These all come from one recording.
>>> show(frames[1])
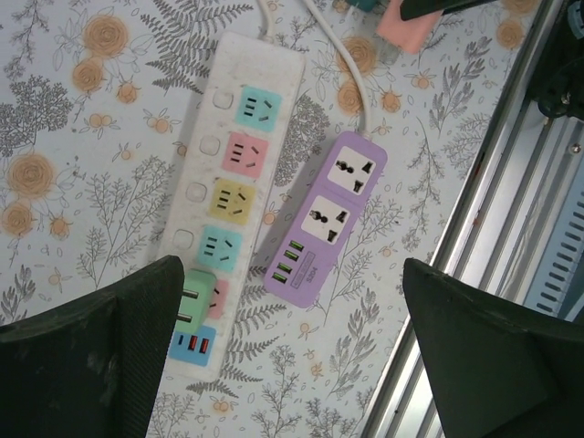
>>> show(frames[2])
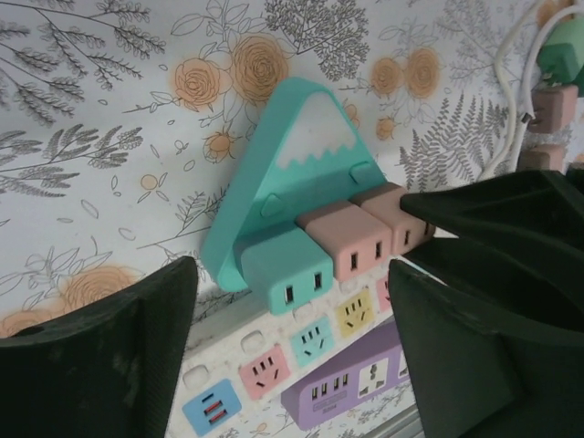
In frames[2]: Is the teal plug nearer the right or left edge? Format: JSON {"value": "right"}
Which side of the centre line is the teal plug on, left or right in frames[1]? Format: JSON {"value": "left"}
